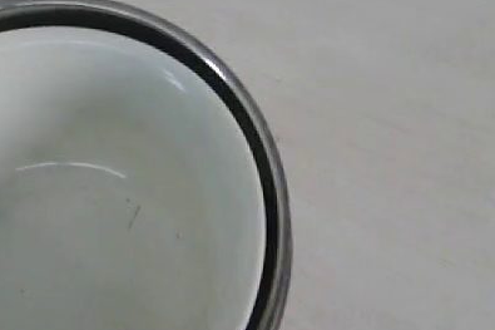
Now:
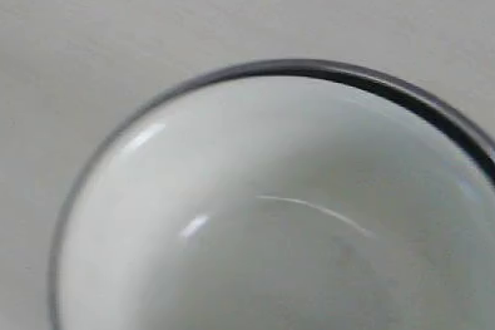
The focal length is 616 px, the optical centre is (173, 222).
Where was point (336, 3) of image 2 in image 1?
out of view
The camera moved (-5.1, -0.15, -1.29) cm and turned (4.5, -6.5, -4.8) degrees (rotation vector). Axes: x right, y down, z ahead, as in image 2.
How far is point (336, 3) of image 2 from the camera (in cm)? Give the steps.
In image 1: out of view, so can't triangulate
Depth ≈ 30.0 cm
